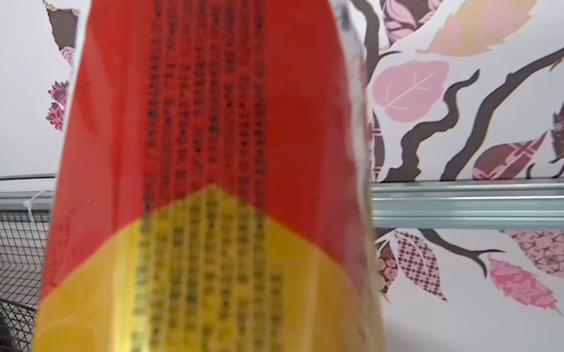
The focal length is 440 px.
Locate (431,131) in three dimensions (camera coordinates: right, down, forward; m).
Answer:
(0.135, -0.043, 0.448)

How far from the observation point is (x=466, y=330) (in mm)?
558

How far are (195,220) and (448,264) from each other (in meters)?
0.498

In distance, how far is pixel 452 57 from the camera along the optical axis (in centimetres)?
40.8

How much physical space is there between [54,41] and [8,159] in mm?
206

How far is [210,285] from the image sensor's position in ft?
0.209

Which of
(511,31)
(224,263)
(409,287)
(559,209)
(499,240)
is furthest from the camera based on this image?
(409,287)

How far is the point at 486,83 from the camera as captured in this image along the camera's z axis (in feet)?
1.361

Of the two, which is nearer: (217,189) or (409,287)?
(217,189)

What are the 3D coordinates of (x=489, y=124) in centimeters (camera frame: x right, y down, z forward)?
(17.9, -4.8, 43.4)

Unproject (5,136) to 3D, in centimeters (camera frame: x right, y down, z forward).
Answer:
(-38.7, -4.8, 56.3)

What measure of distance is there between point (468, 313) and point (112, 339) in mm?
541

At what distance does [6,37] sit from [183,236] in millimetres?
559

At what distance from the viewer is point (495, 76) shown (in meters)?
0.411

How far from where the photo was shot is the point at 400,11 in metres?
0.394

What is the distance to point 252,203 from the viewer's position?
0.066m

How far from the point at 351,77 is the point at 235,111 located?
0.069 ft

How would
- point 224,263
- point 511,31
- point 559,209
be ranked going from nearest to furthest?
point 224,263, point 511,31, point 559,209

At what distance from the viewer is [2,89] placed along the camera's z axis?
52.4 centimetres

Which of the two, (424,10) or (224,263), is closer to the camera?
(224,263)

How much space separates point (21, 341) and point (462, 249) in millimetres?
694

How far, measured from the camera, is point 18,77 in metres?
0.510
